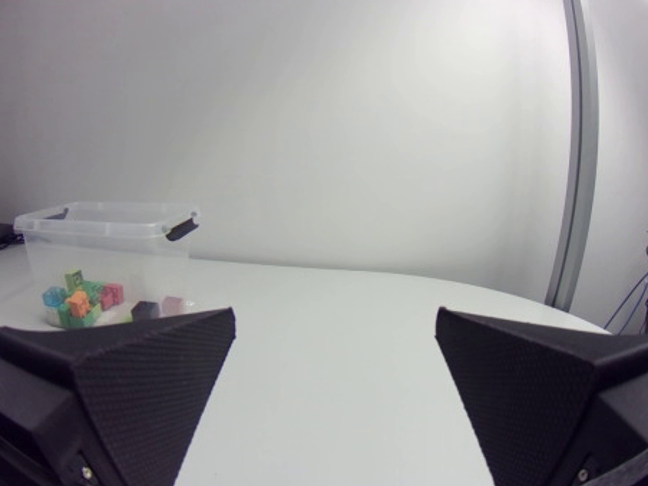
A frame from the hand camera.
The estimated depth of the surface at (x=316, y=466) from the camera is 9.5 inches.
Seen from the camera, the surface at (x=400, y=455) lies at a depth of 10.1 inches.
Measured from the camera, the surface at (x=511, y=314) sits behind the surface at (x=511, y=384) by 19.8 inches.
